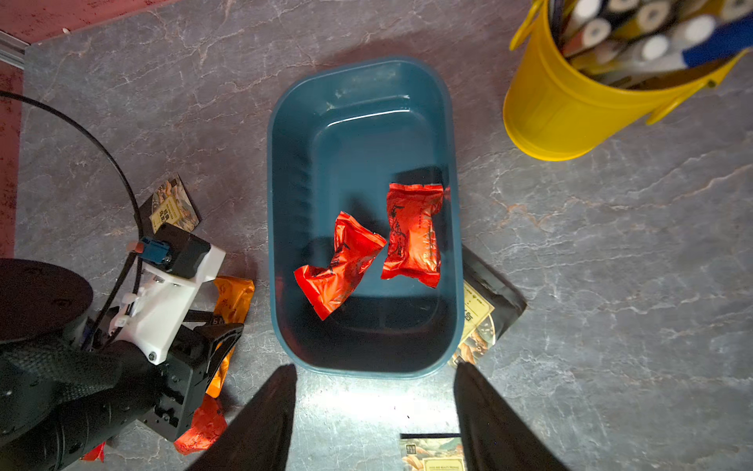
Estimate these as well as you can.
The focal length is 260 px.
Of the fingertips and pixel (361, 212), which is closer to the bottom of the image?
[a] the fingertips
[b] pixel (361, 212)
[a] the fingertips
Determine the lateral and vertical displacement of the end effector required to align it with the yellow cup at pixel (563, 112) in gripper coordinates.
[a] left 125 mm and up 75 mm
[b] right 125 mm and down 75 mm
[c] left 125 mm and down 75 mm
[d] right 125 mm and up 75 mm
[d] right 125 mm and up 75 mm
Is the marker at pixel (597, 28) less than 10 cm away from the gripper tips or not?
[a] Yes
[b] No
[b] No
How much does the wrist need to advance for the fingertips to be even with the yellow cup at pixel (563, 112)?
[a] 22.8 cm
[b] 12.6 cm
[b] 12.6 cm
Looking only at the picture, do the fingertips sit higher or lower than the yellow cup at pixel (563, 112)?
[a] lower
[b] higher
[a] lower
